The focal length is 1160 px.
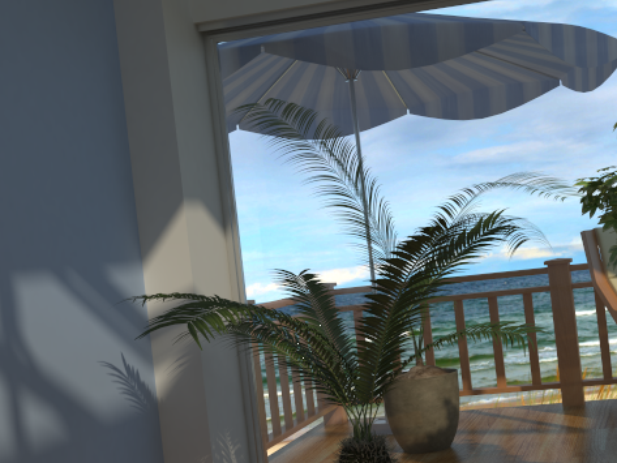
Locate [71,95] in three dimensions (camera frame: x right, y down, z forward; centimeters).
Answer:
(-83, -48, 415)

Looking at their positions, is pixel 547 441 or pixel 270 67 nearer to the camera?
pixel 547 441

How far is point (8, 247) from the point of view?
12.0 ft

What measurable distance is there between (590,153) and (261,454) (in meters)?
1.83

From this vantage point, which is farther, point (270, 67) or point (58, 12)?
point (270, 67)

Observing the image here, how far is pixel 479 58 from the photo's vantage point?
458 centimetres

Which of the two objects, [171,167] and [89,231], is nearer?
[89,231]

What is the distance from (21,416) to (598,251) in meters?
2.24

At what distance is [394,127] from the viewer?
4683mm

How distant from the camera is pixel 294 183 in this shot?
4808 millimetres

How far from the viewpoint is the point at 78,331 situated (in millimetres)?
4008

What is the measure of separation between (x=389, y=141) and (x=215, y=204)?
2.50 ft

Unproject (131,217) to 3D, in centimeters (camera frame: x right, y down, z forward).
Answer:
(-68, -5, 450)

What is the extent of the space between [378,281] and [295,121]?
5.09 ft

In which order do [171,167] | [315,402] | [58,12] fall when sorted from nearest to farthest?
[58,12]
[171,167]
[315,402]

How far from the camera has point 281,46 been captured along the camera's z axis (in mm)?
4817

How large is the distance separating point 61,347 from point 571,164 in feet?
6.70

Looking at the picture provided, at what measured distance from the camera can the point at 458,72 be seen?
4.61 metres

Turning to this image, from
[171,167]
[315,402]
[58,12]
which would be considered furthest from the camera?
[315,402]

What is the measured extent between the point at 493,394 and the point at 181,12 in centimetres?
198

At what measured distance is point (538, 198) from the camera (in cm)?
452

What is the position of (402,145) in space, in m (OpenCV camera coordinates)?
(0.38, -0.35, 4.67)

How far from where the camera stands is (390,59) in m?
4.68
